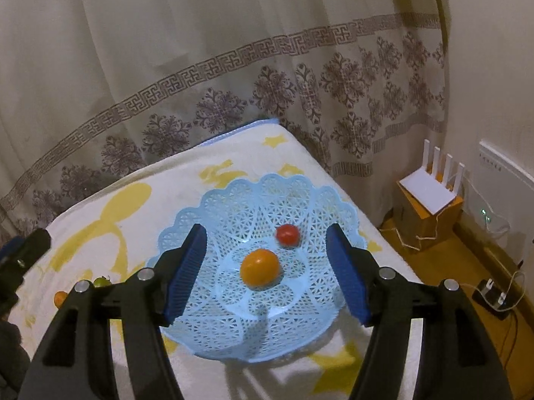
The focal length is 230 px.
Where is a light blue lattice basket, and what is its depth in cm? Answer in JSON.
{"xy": [305, 194], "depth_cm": 26.4}
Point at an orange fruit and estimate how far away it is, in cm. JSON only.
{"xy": [260, 266], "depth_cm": 21.0}
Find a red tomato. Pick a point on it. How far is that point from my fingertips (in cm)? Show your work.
Where the fingertips would meet: at (266, 233), depth ≈ 12.9 cm
Red tomato: at (288, 234), depth ≈ 24.2 cm
Ahead = object depth − fingertip depth = 24.2 − 12.9 = 11.3 cm
Right of the fingertips ≈ 2.4 cm
Down from the fingertips ≈ 3.3 cm
Straight-line distance = √(ahead² + right² + down²) = √(11.3² + 2.4² + 3.3²) = 12.0 cm
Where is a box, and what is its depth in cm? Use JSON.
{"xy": [415, 224], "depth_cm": 74.7}
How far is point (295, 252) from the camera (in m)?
0.243
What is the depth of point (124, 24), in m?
0.394
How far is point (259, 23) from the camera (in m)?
0.490
